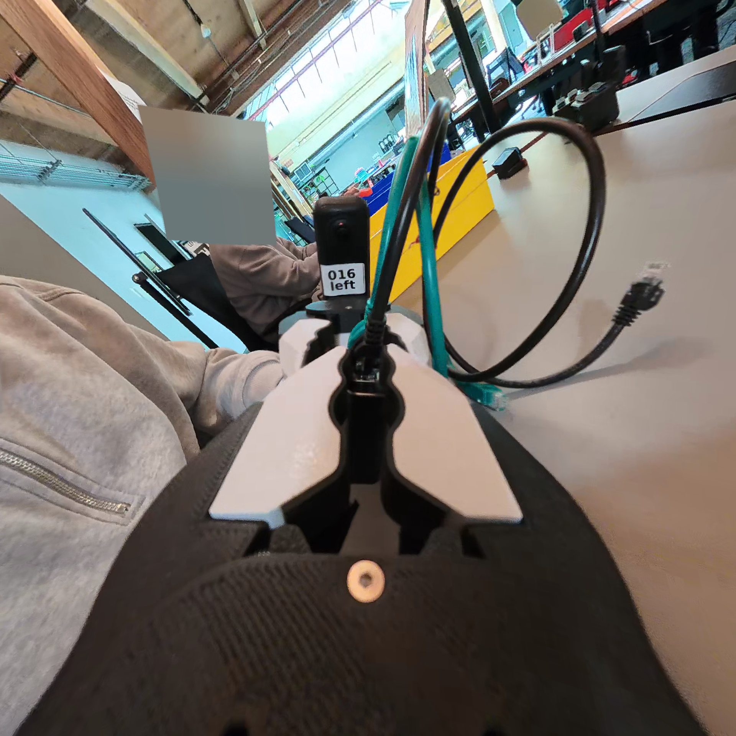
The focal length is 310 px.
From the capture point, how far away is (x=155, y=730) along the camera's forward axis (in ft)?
0.121

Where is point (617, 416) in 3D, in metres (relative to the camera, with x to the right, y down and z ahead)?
(0.139, 0.027, 0.172)

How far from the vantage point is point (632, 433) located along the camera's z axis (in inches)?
6.35

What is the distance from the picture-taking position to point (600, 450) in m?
0.165

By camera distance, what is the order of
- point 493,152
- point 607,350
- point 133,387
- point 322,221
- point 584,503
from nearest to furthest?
point 584,503 < point 607,350 < point 322,221 < point 133,387 < point 493,152

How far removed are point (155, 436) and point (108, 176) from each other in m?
5.761

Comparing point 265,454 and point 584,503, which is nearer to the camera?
point 265,454

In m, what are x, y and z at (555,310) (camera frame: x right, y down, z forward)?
(0.091, -0.028, 0.150)

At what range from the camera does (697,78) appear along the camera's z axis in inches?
17.37

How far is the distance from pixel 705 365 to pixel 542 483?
170mm

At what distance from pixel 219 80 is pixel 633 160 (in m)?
6.355

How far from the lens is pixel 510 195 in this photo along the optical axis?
22.03 inches

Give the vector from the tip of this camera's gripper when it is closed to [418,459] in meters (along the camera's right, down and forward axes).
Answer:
(0.013, 0.030, -0.068)

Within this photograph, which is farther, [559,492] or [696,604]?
[696,604]

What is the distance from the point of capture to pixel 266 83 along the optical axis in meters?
4.980

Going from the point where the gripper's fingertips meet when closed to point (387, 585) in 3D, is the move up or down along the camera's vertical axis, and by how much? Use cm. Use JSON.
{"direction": "down", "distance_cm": 4.3}

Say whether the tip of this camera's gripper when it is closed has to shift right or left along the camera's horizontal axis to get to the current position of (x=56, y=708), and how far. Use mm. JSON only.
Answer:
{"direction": "left", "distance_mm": 41}

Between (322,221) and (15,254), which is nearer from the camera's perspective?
(322,221)

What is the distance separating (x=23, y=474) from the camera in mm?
205

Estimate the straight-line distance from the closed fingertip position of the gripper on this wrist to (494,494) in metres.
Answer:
0.089

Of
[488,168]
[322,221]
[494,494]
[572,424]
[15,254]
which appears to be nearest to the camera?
[494,494]

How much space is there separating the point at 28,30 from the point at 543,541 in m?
2.473

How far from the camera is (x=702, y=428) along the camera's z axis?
0.478 ft

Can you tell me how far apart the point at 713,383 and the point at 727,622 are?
10.8cm

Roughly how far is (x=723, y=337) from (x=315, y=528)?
0.235 meters

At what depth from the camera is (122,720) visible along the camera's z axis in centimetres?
3.7

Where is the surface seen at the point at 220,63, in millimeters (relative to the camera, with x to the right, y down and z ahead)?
(-2249, -4642, 4712)
